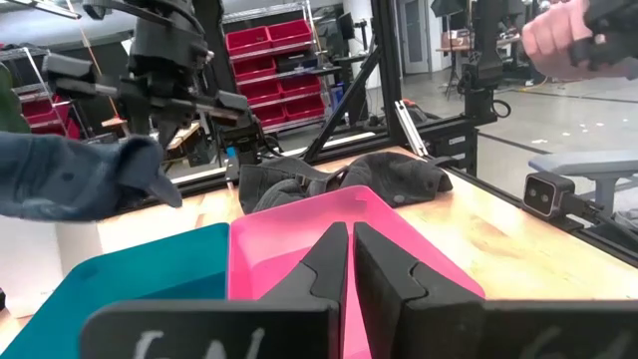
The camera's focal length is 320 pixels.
1. More than 100 cm between the camera and the pink bin at 300,234? (yes/no)
No
2. What is the depth value of point 389,149? [centimetres] No need to be exact.
80 cm
3. In this image, which is closer: point 101,39 or point 620,171?
Point 620,171
4. Tell me the distance from the viewpoint to point 247,48. [centimetres] No need to be exact.
438 cm
5. Estimate how far point 101,39 lies from the pink bin at 300,234 in the physical scene. [centimetres] No need to be exact.
551 cm
6. please estimate depth for point 290,172
[centimetres] No need to be exact.
66 cm
7. How far does point 521,298 lie from the point of view of this shot? [centimetres] No need to be exact.
30 cm
